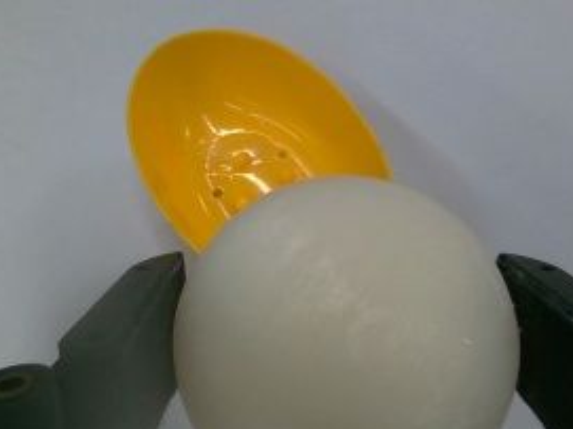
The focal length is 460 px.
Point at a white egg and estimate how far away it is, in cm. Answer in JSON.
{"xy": [347, 328], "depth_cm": 7.2}
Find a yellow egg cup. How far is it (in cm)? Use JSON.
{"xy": [246, 125], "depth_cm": 19.5}
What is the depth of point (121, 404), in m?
0.066
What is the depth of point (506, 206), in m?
0.195
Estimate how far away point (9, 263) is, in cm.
21.7
